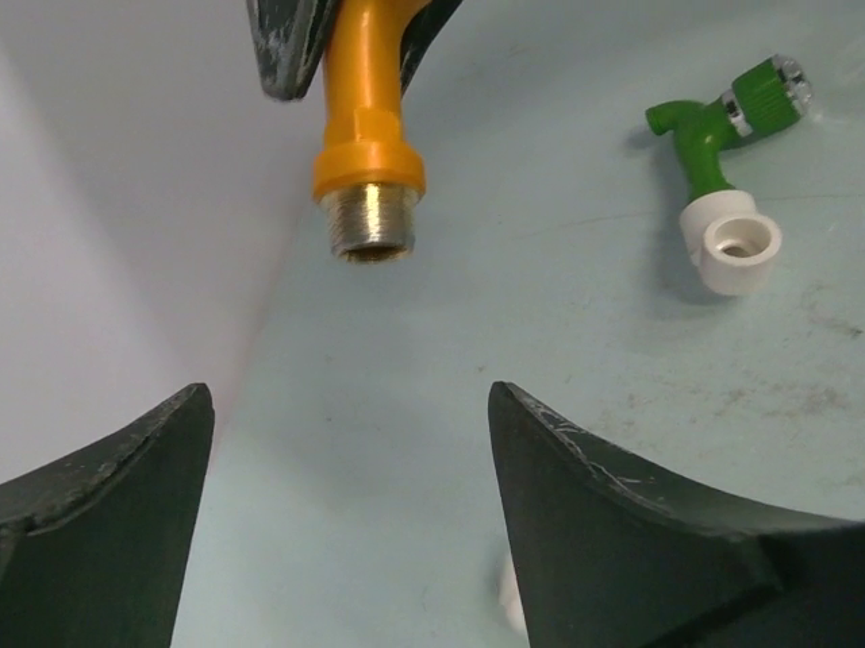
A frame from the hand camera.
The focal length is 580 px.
**Question:** If only the white elbow fitting at (733, 236) can be moved, which way, left or right, should it go in the camera image to line up with the gripper?
**Answer:** left

**Question:** If we cropped this photo down to only its right half, would the white elbow fitting at (733, 236) still be in it?
**Answer:** yes

**Question:** If a laser pointer's dot moved from the green tap at (764, 101) to the orange faucet at (371, 168) on a screen displaying this picture, would it travel left or right?
**Answer:** left

**Question:** Sorting objects by depth in ascending order, with depth measured from the camera, which comes last, the white elbow fitting at (733, 236) or the orange faucet at (371, 168)?
**Answer:** the white elbow fitting

**Question:** To list the green tap at (764, 101) ahead of the orange faucet at (371, 168) when naming things across the image from one edge to the other, which edge, left or right, do you begin at?
**Answer:** right

**Question:** With a gradient filter shading the upper part of the frame, which of the green tap at (764, 101) or the white elbow fitting at (733, 236) receives heavier shading?
**Answer:** the green tap

